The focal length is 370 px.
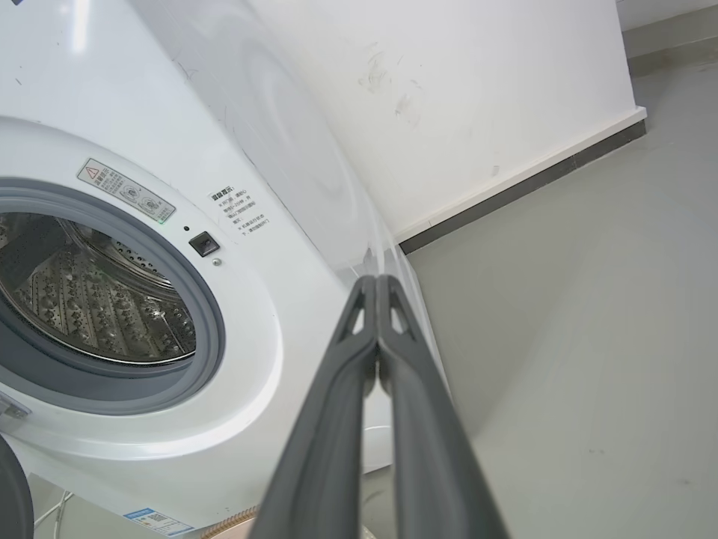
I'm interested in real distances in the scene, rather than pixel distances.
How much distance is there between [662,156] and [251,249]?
3.133 ft

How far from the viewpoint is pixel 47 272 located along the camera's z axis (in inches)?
26.14

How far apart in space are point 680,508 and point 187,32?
69.6 cm

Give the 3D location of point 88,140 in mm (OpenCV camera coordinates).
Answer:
(-219, -105, 300)

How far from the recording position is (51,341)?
0.55 m

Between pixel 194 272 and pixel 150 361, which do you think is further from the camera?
pixel 150 361

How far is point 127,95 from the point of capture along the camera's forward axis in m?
0.28

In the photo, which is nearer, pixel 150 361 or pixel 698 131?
pixel 150 361

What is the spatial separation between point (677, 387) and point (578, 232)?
1.292 feet

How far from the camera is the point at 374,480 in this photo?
1.891 ft

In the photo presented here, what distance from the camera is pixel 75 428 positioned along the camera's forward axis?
539 millimetres

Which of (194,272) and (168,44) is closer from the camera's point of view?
(168,44)

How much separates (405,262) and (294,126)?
49.1 cm

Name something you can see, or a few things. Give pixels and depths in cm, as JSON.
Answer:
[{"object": "white wall", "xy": [464, 82], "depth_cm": 83.7}]

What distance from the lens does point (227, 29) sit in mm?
434

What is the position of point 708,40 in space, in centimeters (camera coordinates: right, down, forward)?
(101.4, -66.4, 97.7)

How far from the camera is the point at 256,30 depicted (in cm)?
58.1

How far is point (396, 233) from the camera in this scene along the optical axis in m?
1.05
